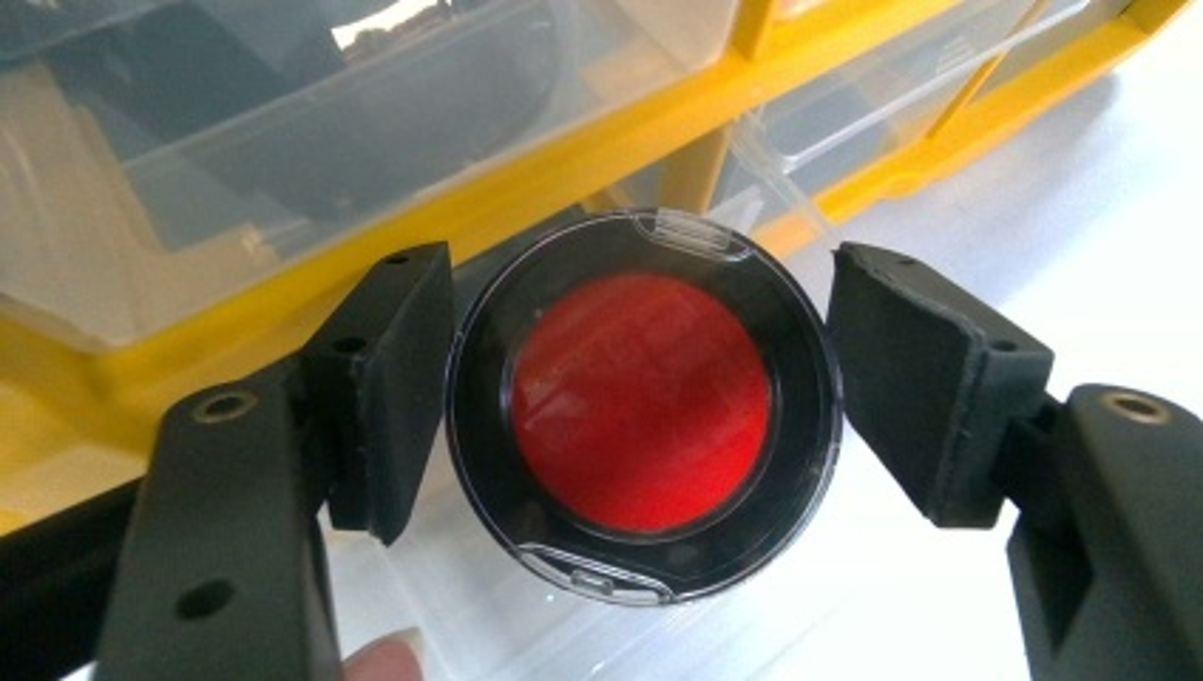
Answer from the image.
> how far is it the round red-centred disc at pixel column 639, row 378 to the small round container at pixel column 645, row 418
Give it in centimetres.
0.6cm.
> What gripper opening do I need for the small round container at pixel column 645, row 418? Give it in centimetres.
5.4cm.
> Does a 7.4cm opening suffice to grasp the round red-centred disc at pixel column 639, row 378 across its width?
Yes.
> For this image, determine the depth of the round red-centred disc at pixel column 639, row 378. Give it in centimetres.
8.6cm.
